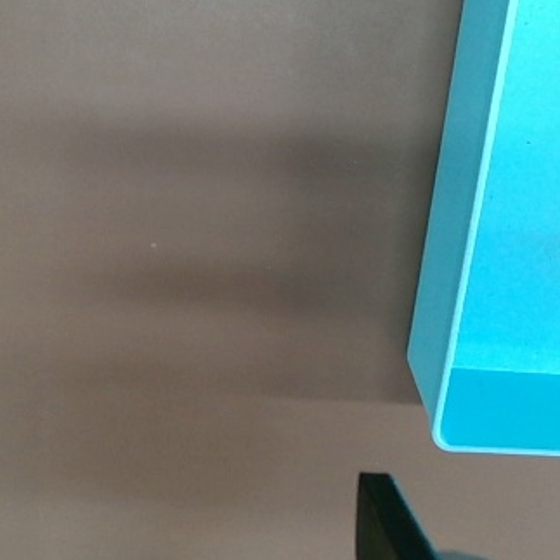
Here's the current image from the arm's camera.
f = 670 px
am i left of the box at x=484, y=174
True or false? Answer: True.
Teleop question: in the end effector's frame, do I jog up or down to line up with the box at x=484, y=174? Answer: Up.
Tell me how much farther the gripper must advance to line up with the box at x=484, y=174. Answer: 22.7cm.
